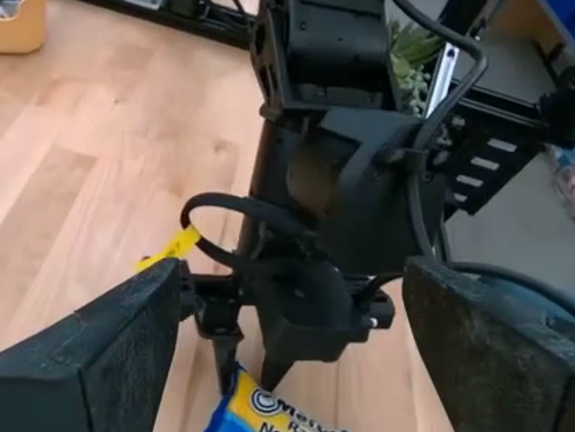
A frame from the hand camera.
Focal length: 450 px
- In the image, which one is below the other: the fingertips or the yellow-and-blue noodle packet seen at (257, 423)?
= the yellow-and-blue noodle packet seen at (257, 423)
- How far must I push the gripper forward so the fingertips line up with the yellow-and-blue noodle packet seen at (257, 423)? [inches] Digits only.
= 5.1
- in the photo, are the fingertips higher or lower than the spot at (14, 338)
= higher
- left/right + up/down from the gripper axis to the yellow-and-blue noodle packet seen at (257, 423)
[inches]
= 0.3 to the left, 7.0 down
